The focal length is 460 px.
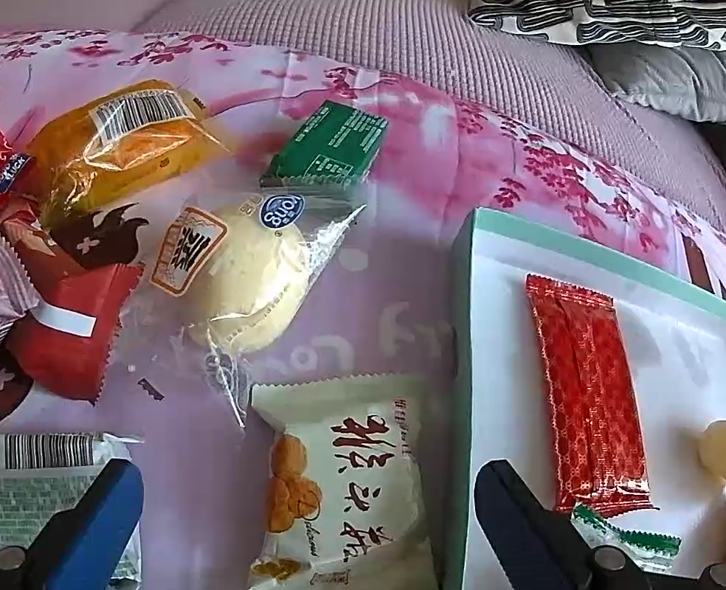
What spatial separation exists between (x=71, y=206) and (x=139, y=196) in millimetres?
37

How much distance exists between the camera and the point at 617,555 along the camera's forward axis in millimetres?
68

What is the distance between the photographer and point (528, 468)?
17.1 cm

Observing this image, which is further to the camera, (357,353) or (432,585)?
(357,353)

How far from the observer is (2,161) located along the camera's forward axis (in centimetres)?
16.0

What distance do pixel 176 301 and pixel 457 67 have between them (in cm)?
34.2

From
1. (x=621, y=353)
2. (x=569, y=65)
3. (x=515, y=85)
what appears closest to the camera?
(x=621, y=353)

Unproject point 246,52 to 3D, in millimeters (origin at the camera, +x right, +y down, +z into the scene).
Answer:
(-84, -191, 307)

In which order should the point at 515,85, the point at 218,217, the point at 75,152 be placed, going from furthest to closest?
the point at 515,85
the point at 75,152
the point at 218,217

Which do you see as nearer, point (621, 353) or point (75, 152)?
point (75, 152)

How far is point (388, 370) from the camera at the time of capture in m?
0.184

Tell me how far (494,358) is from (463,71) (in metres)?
0.285

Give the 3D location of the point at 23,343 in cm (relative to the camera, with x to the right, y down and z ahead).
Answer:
(-12.2, 1.5, 12.9)

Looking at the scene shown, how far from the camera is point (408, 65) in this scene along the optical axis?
35.3 centimetres

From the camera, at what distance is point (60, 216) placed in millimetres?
180

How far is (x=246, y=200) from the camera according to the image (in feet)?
0.509

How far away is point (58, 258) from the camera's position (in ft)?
0.461

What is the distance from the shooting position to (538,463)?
17.3cm

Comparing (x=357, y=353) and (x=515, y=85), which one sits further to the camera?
(x=515, y=85)

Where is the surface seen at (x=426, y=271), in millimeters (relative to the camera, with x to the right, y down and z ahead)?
(31, -12, 220)

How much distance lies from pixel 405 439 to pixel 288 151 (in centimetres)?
14.8

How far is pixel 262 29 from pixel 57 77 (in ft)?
0.602

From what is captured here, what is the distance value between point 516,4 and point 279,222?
44.1 cm
